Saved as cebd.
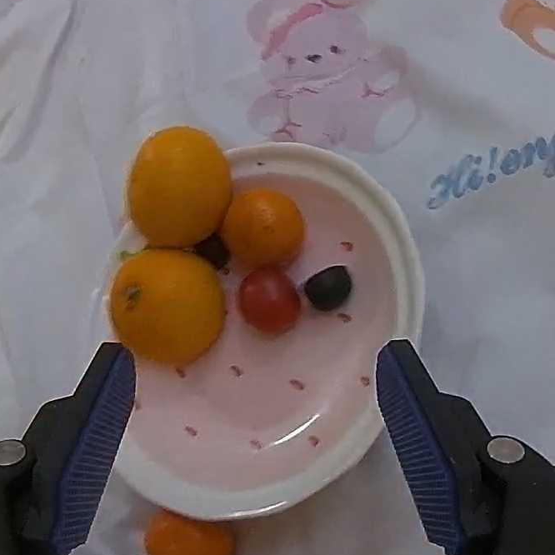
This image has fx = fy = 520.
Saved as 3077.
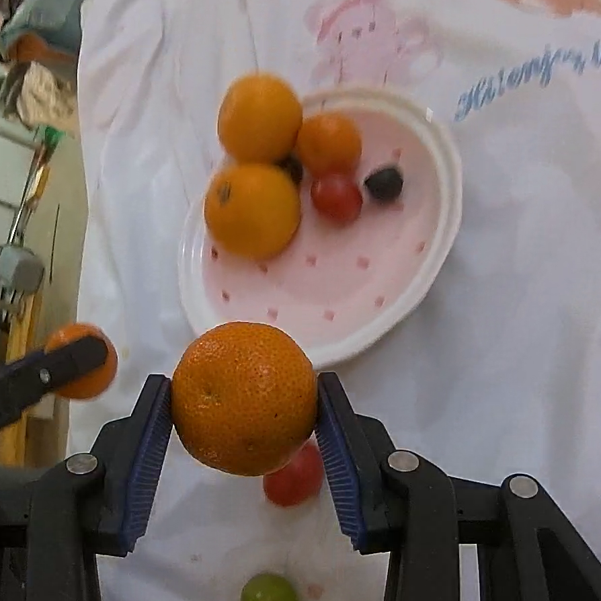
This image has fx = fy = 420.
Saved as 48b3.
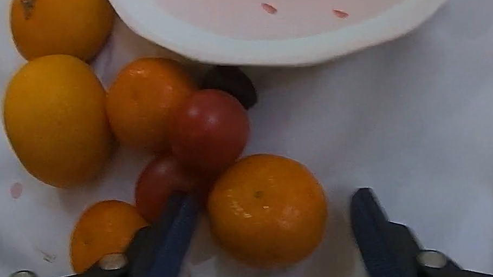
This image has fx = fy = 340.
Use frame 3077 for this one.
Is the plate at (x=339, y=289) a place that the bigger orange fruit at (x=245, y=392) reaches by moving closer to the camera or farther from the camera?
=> Farther
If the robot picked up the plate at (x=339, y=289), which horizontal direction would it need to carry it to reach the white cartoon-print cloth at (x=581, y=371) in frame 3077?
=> Right
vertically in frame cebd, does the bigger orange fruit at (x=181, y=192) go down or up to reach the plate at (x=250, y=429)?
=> Down
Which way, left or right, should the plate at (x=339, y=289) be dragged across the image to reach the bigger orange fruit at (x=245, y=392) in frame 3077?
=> Left
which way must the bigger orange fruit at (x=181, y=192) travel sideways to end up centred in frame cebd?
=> Right
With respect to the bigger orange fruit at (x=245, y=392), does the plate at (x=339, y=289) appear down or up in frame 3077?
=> Up
